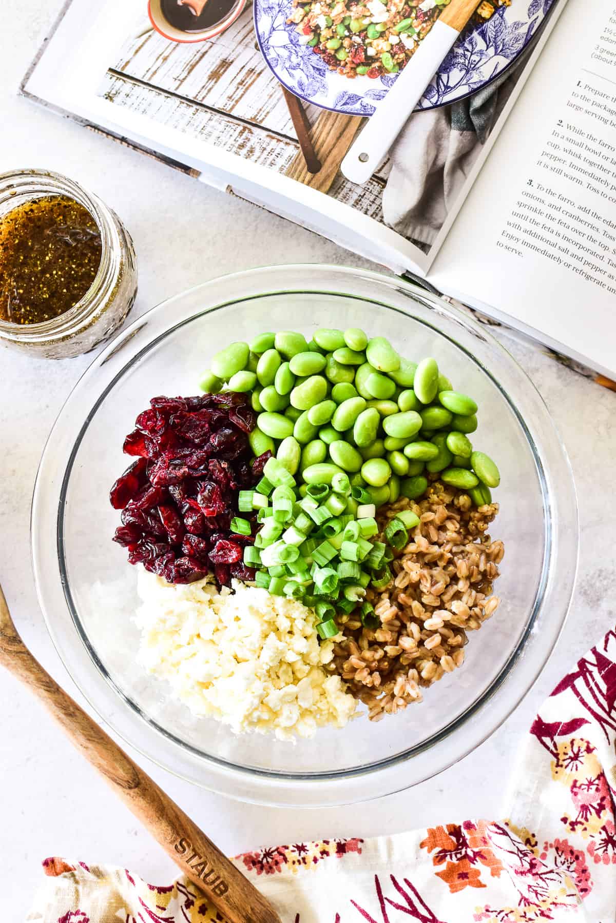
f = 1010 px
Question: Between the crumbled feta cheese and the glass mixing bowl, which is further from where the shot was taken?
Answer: The glass mixing bowl

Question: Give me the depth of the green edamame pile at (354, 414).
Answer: 18.0 in

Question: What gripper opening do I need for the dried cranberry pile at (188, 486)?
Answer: 3.4 in

